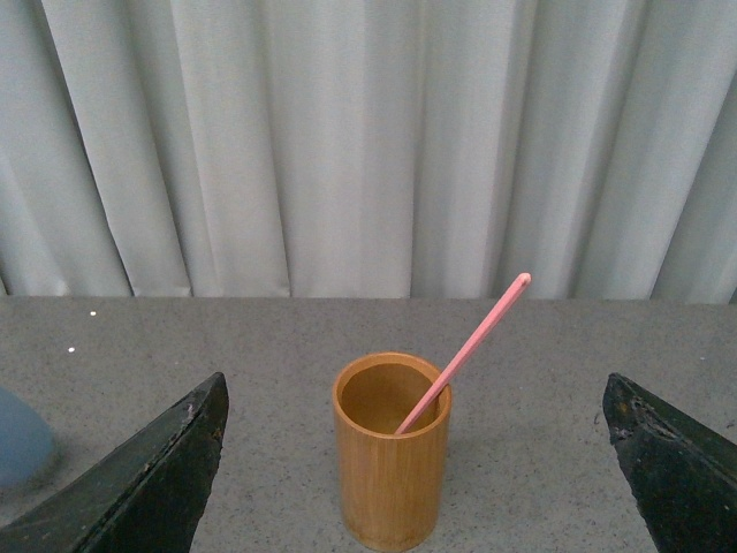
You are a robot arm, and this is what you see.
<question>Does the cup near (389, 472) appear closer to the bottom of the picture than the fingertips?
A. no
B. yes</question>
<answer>B.</answer>
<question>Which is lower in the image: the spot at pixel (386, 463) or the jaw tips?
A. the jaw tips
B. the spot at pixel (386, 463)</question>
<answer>B.</answer>
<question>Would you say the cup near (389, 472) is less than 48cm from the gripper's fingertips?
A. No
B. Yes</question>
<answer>B.</answer>
